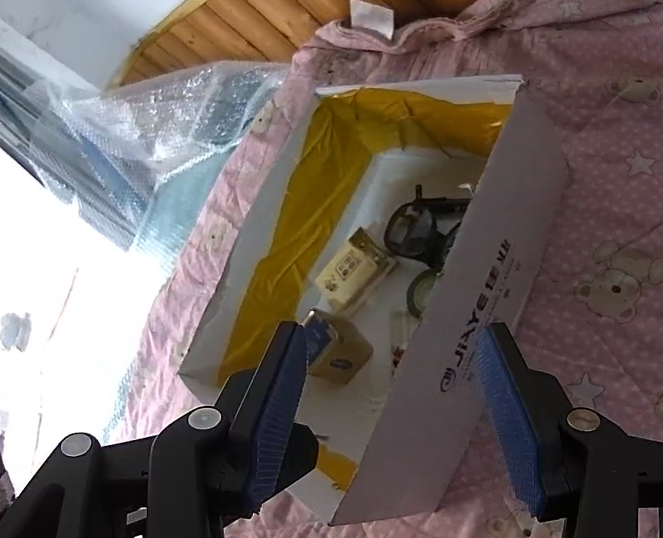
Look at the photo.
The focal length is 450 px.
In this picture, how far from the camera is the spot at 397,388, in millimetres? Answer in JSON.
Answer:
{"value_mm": 236}
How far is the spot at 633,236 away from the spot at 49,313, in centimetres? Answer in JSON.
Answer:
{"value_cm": 388}
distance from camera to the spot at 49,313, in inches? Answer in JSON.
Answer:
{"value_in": 125}
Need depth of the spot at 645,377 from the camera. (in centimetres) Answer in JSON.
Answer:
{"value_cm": 24}
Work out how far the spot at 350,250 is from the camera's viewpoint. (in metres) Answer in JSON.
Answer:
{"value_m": 0.44}
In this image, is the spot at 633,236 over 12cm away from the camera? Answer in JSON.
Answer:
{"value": true}
